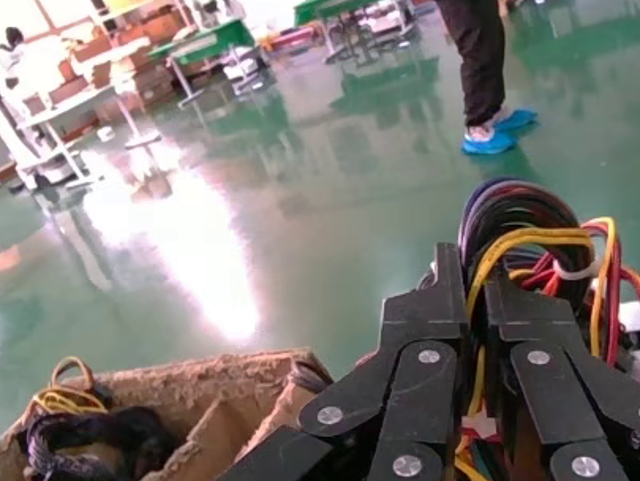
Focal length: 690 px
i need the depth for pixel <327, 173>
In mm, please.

4018 mm

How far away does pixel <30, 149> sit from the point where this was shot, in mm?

6418 mm

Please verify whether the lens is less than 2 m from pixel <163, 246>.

No

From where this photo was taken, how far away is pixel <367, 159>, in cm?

400 cm

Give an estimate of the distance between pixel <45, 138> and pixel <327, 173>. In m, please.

3.56 m

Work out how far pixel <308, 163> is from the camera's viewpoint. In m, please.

4.31 m

